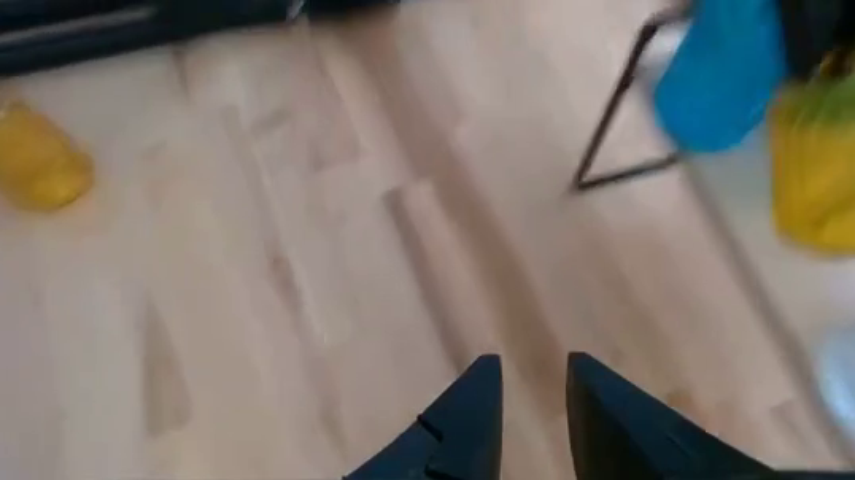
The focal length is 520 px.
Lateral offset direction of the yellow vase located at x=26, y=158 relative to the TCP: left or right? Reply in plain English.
Left!
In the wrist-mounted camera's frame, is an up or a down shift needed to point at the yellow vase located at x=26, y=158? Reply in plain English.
Up, as the camera sees it.
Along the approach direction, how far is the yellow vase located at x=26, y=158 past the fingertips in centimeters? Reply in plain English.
28.5 cm ahead.
